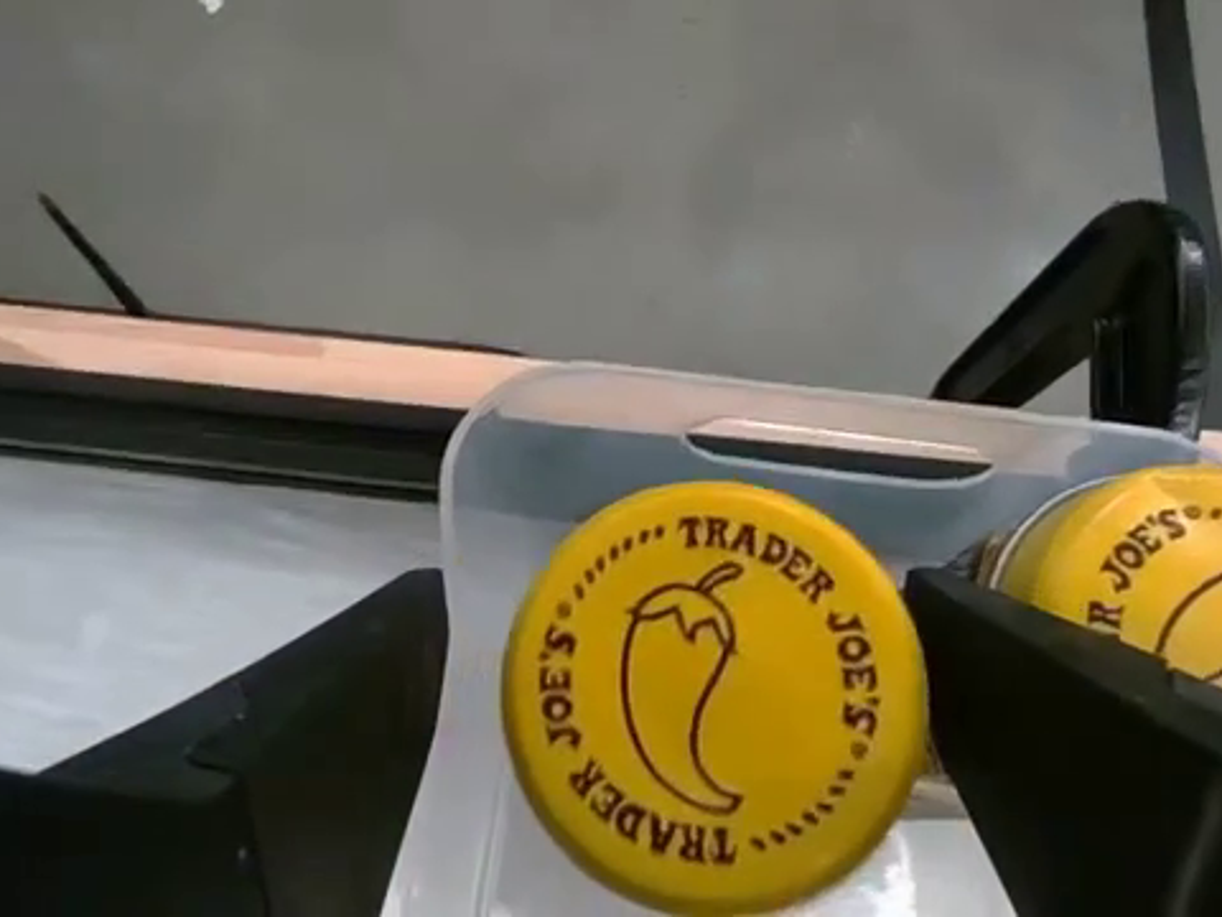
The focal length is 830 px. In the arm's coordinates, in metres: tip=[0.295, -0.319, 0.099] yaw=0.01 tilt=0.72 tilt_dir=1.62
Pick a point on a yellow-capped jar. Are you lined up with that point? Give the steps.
Yellow-capped jar: at (716, 694)
Spot straight below the gripper: (683, 602)
Gap right in the picture ≈ 0.003 m
Gap up in the picture ≈ -0.013 m
Picture right, in the arm's axes = (cos(yaw), sin(yaw)) = (cos(0.01), sin(0.01)) = (1.000, 0.010)
Picture up, in the arm's axes = (-sin(yaw), cos(yaw)) = (-0.010, 1.000)
Move = gap right · picture right + gap up · picture up = 0.003 · (1.000, 0.010) + (-0.013) · (-0.010, 1.000) = (0.003, -0.013) m
Goal = tip + move = (0.295, -0.319) + (0.003, -0.013) = (0.298, -0.332) m
Length of the move = √(0.003² + (-0.013)²) = 0.013 m
Lined up (within 0.02 m)? 0.013 < 0.02, so yes
